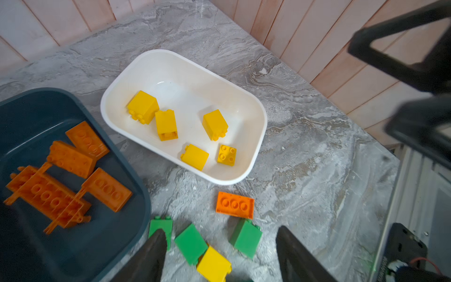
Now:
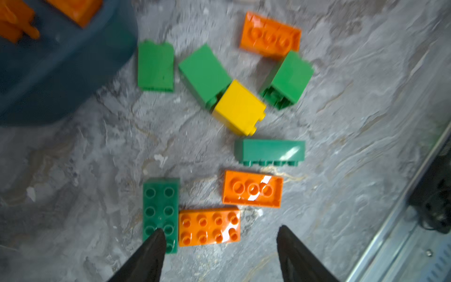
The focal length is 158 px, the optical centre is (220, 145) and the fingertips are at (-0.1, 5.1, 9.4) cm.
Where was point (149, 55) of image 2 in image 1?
[157, 225]
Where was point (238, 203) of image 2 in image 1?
out of view
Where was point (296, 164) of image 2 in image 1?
out of view
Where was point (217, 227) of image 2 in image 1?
out of view
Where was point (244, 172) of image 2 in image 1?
out of view
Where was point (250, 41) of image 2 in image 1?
[222, 207]
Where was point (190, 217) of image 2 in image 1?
out of view
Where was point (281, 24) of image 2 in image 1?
[241, 196]
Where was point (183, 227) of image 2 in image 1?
out of view
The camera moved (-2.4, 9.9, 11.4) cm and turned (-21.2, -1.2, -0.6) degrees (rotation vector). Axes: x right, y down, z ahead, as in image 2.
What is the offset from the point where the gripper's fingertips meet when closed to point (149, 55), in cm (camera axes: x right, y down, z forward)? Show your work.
Match in image 1: (157, 225)
Lens distortion: small, but non-square pixels can throw off triangulation
Depth by eye ≈ 14.7 cm
Right of the camera ≈ -6.6 cm
Down from the camera ≈ -7.9 cm
Offset = (right, down, depth) − fingertips = (-6.6, -7.9, 14.7) − (-0.1, 5.1, 9.4) = (-6.5, -13.0, 5.3) cm
Between the fingers? no
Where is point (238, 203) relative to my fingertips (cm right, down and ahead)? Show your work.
Match in image 1: out of view, so can't triangulate
Depth by eye ≈ 16.5 cm
Right of the camera ≈ 1.9 cm
Down from the camera ≈ 5.6 cm
Offset = (right, down, depth) − fingertips = (1.9, 5.6, 16.5) − (-0.1, 5.1, 9.4) = (2.0, 0.5, 7.1) cm
Between the fingers? no
